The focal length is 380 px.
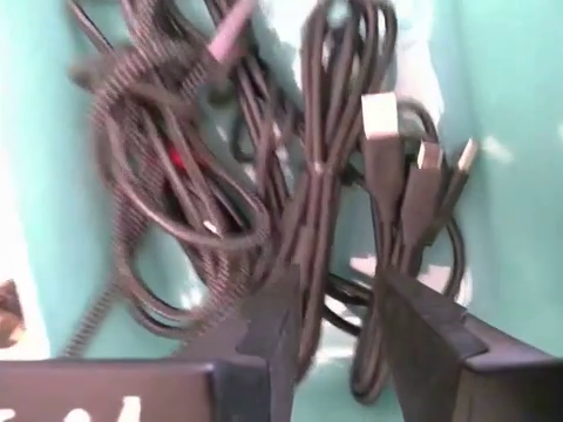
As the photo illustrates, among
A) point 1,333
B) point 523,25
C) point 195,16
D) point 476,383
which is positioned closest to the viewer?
point 476,383

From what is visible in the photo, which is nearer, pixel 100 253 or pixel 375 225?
pixel 375 225

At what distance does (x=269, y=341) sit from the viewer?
2.45 inches

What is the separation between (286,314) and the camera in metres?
0.073

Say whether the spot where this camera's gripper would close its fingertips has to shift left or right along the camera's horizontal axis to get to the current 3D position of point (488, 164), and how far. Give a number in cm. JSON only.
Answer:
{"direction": "right", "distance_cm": 7.3}

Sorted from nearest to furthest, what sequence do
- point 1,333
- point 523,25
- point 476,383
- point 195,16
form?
point 476,383 < point 523,25 < point 195,16 < point 1,333

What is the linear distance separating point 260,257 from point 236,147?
0.183ft

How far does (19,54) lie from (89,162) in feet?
0.166

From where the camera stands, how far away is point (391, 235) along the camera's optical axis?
0.147m

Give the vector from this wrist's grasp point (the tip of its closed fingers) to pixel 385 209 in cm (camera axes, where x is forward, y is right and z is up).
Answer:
(3.7, 2.3, 2.0)

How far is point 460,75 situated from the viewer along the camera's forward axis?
159 mm

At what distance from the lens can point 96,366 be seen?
0.115ft

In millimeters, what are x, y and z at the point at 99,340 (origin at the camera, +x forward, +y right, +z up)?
(170, -80, -57)

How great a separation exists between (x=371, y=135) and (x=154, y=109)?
90 mm

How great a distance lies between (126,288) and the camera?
0.576 feet

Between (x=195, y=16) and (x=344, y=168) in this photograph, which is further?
(x=195, y=16)

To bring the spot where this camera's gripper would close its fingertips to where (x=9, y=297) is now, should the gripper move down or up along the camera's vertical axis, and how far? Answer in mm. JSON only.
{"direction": "down", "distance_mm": 34}

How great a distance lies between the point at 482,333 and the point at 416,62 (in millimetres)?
133

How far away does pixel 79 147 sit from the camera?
17.7cm

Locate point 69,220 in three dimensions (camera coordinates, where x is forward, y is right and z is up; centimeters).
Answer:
(16.8, -9.1, -0.4)

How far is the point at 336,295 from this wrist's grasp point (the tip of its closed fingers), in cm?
6.6

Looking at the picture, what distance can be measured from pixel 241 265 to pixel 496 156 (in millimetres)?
120

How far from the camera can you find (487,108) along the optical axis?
0.514 ft

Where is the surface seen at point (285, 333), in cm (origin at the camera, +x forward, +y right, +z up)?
(7.0, 0.1, -2.3)

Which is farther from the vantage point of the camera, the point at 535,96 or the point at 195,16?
the point at 195,16

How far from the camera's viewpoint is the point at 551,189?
0.153 m

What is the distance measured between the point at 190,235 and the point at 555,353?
16.8 cm
